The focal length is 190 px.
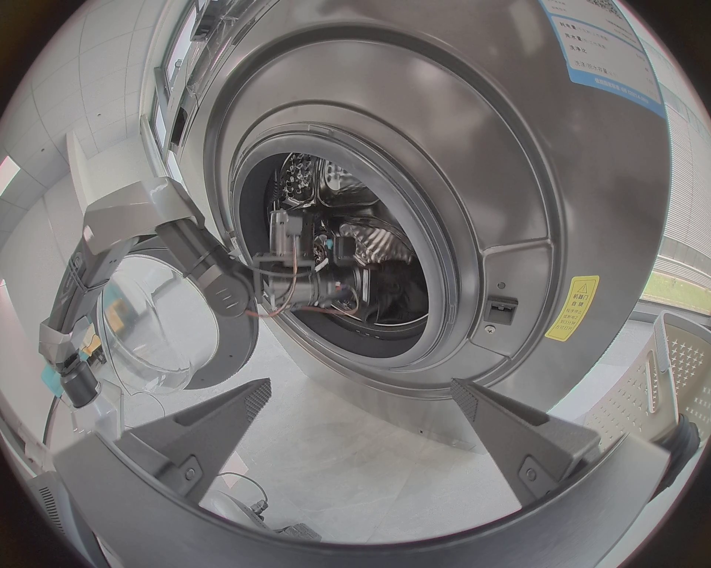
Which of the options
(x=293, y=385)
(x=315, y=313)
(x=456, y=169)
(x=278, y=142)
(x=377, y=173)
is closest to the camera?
(x=456, y=169)

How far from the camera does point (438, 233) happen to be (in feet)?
0.38

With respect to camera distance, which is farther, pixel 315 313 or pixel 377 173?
pixel 315 313

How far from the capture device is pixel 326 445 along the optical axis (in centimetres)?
43.1

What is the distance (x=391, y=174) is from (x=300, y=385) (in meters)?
0.70

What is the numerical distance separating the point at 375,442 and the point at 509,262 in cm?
53.5

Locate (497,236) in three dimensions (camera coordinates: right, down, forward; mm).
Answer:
(82, -27, 93)

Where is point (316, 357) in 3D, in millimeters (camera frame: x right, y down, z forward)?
(-83, 159, 394)

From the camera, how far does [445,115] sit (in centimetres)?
7.0

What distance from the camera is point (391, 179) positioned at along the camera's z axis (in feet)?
0.35

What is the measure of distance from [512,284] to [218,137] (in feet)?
1.05

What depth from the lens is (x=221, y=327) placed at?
34.1cm

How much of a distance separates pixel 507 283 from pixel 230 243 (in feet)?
1.30

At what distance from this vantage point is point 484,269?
11.1 centimetres

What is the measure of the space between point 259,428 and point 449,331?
68.2 centimetres

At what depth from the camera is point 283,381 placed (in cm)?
64.2

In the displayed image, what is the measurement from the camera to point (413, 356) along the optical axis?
0.21m

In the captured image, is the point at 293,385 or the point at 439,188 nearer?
the point at 439,188

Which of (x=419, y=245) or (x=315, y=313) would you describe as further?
(x=315, y=313)

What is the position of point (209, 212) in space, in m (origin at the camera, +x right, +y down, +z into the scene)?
(-0.270, -0.131, 0.290)

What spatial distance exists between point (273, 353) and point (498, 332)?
0.84 metres

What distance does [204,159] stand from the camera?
198 millimetres

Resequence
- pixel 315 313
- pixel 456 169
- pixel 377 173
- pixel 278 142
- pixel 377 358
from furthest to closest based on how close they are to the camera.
pixel 315 313
pixel 377 358
pixel 278 142
pixel 377 173
pixel 456 169
